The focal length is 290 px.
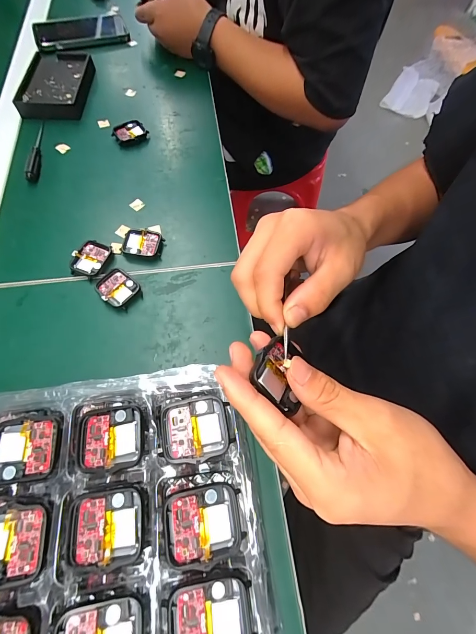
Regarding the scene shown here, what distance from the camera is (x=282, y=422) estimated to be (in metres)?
0.15

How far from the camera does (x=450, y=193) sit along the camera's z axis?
0.882 feet

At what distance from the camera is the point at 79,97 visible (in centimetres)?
42.8

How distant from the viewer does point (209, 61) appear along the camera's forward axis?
18.97 inches

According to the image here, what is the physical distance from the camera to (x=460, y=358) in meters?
0.26

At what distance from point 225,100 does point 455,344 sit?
0.54 m

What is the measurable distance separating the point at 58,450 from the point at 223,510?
4.43 inches

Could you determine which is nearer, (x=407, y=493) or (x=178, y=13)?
(x=407, y=493)

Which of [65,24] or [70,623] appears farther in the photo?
[65,24]

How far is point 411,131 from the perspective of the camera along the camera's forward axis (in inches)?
62.51

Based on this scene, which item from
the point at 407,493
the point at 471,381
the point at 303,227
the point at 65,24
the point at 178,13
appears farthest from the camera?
the point at 65,24

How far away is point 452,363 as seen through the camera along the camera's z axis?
26.7cm

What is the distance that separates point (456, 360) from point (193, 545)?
0.824ft

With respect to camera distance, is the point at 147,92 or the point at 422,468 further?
the point at 147,92

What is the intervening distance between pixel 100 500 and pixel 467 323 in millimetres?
305

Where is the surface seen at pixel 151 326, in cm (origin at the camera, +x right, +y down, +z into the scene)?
(-9.4, 0.9, 31.3)

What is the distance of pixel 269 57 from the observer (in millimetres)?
444

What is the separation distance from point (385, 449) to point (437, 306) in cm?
17.7

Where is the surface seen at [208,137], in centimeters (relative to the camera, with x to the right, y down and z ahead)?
(-4.8, -28.3, 44.2)

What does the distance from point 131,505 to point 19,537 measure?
64mm

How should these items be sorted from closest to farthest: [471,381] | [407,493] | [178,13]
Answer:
[407,493]
[471,381]
[178,13]

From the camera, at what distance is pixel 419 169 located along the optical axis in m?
0.35

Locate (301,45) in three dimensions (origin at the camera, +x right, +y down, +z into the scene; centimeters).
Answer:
(8.9, -38.3, 39.4)
